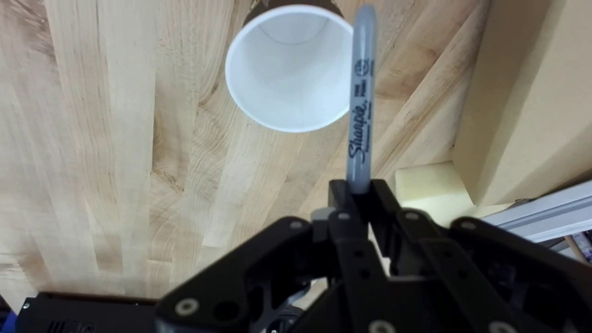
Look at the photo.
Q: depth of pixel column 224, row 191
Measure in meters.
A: 0.490 meters
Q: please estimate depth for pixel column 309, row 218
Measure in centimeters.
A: 55.8 centimeters
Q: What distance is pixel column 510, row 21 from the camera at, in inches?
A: 10.0 inches
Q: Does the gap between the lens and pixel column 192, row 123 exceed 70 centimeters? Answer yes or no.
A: No
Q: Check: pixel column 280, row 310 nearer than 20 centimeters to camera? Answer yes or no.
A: Yes
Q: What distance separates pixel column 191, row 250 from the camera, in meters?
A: 0.618 meters
